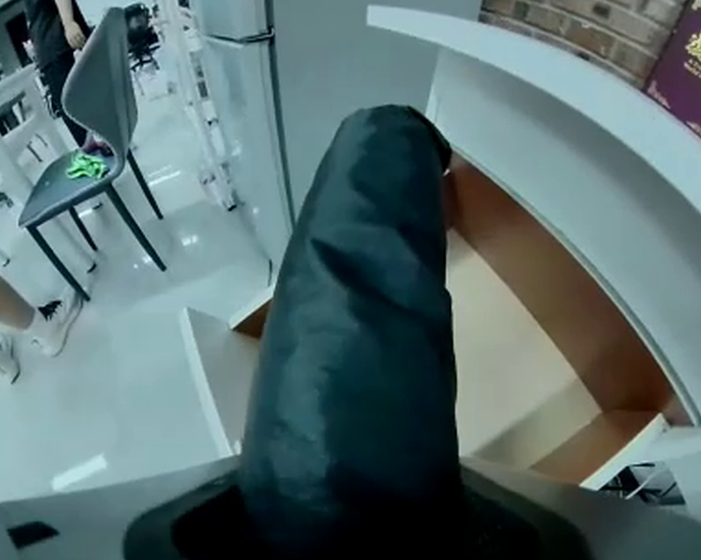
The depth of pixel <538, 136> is 0.146 meters.
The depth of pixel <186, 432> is 0.631 meters.
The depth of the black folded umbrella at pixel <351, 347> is 0.082 meters.
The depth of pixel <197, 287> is 0.925 meters.
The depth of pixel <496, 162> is 0.186 meters.
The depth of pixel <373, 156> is 0.116 meters.
